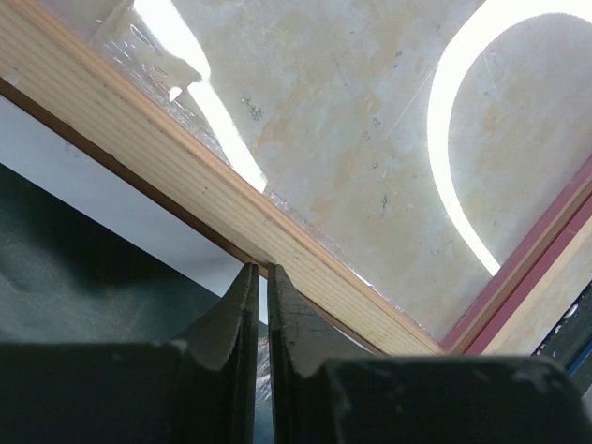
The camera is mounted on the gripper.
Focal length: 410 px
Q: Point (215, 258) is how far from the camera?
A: ~0.14 metres
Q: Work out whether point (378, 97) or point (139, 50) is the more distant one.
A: Point (378, 97)
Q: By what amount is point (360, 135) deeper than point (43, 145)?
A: ~0.07 metres
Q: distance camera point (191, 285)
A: ~0.15 metres
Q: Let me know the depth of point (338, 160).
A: ~0.17 metres
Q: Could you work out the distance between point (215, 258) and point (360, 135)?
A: ~0.08 metres
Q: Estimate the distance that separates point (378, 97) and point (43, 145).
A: ~0.13 metres
